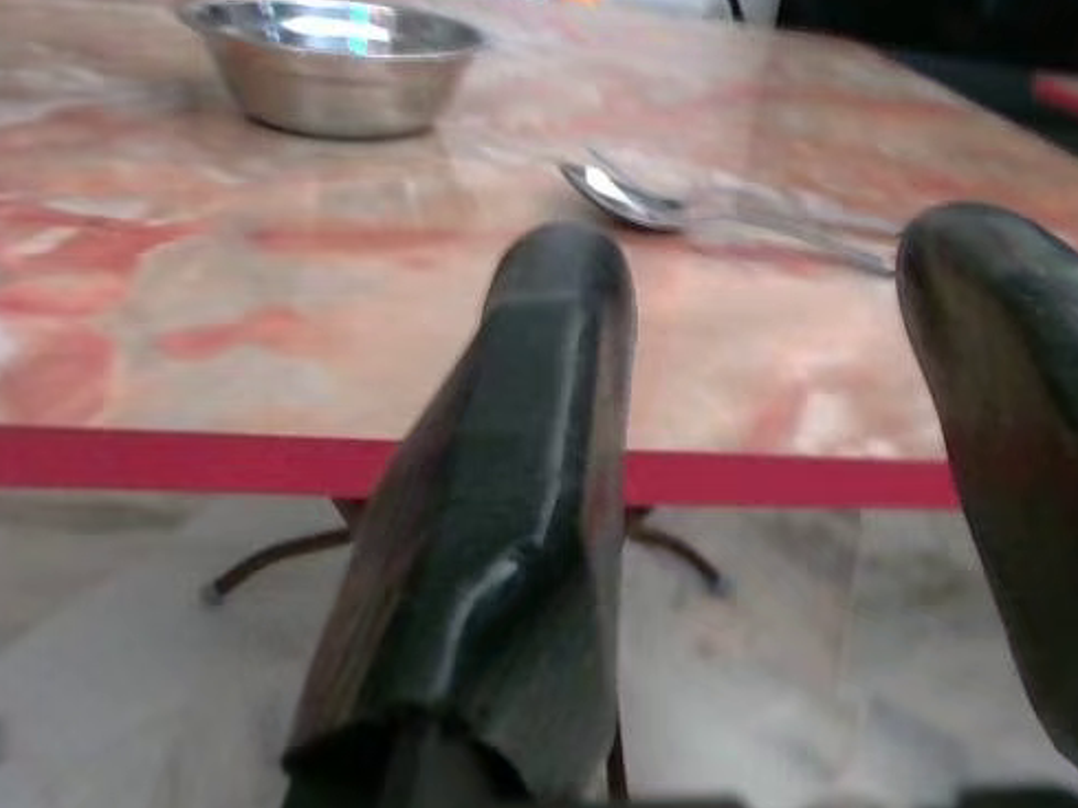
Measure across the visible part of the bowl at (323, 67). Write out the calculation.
Actual size ≈ 11.2 cm
Endpoints: (212, 54), (458, 83)
Apparent size = √((458 − 212)² + (83 − 54)²) = 248 px
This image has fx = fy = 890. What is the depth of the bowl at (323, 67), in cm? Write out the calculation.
Distance = focal length × actual size ÷ apparent size = 890 × 11.2 ÷ 248 = 40.2 cm
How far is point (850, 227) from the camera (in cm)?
43.1
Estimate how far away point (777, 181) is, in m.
0.48
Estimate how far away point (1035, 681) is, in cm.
8.1
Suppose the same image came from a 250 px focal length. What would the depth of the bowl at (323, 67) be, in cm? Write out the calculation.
Distance = focal length × actual size ÷ apparent size = 250 × 11.2 ÷ 248 = 11.3 cm
